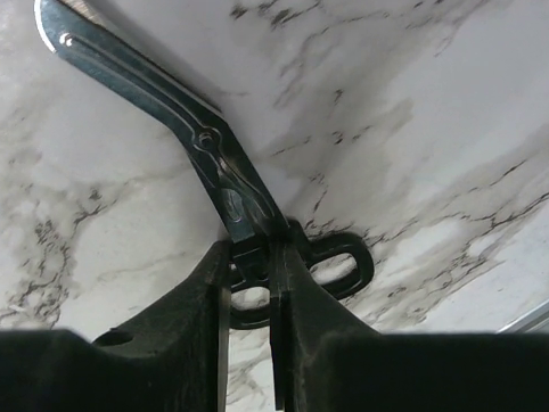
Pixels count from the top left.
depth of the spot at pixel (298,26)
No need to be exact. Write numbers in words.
one hundred five millimetres
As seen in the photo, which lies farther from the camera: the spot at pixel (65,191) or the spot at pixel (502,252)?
the spot at pixel (502,252)
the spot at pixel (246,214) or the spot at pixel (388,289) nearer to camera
the spot at pixel (246,214)
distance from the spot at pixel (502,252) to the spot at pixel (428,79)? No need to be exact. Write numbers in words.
ninety-six millimetres
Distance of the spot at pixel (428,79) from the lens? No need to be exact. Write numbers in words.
one hundred twenty-one millimetres
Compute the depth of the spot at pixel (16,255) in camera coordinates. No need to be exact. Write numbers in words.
one hundred thirty-eight millimetres
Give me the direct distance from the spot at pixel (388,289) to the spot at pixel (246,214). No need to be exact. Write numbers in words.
eighty millimetres
